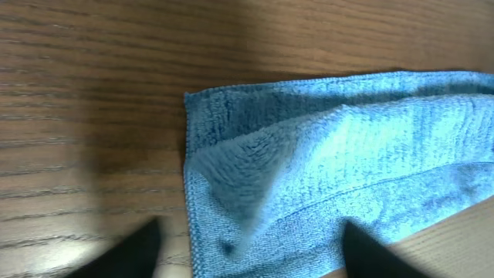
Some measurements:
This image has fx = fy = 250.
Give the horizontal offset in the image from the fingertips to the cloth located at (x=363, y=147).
Right by 7.5 cm
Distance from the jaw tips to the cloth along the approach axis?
Around 7.4 cm
